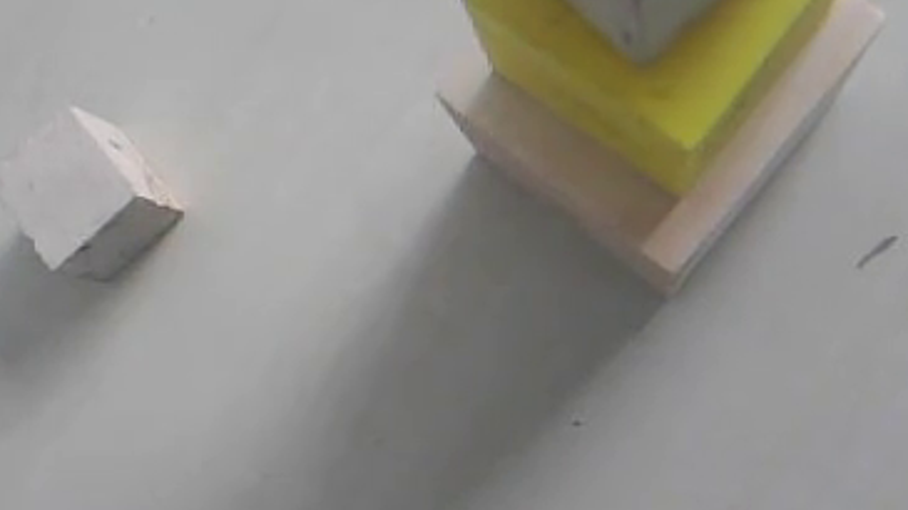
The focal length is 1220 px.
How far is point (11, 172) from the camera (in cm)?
40.2
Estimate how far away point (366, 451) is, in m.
0.409
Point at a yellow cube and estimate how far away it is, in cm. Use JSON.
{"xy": [665, 113], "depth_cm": 25.3}
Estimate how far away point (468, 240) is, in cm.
40.3
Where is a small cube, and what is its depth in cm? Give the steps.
Position in the image: (80, 187)
Endpoints: (35, 134), (132, 260)
Size in pixels = √((132 − 35)² + (260 − 134)²) = 159 px
Real size ≈ 5.3 cm
Distance from the camera = focal length × real size ÷ size in pixels = 1220 × 5.3 ÷ 159 = 40.7 cm
